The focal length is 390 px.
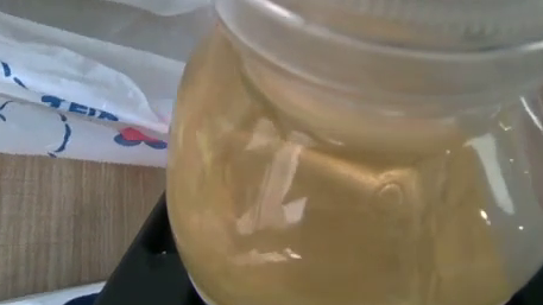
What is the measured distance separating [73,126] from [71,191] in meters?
0.054

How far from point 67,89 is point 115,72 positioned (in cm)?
2.4

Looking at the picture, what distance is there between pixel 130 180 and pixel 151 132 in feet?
0.194

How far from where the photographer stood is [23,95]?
7.07 inches

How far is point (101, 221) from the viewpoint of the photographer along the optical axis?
0.242m

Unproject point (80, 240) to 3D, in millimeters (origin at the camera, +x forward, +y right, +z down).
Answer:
(231, -112, 51)

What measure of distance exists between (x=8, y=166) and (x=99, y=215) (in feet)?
0.181

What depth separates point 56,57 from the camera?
180 mm

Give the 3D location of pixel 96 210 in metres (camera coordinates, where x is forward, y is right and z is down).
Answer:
(0.242, -0.107, 0.036)

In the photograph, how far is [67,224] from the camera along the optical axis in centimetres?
22.8

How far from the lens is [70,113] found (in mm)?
194

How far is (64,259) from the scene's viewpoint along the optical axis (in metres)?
0.222

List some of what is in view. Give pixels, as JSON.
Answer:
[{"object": "bottle", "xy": [368, 189]}]

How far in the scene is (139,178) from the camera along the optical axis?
0.268 m

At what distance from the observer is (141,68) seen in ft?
0.727
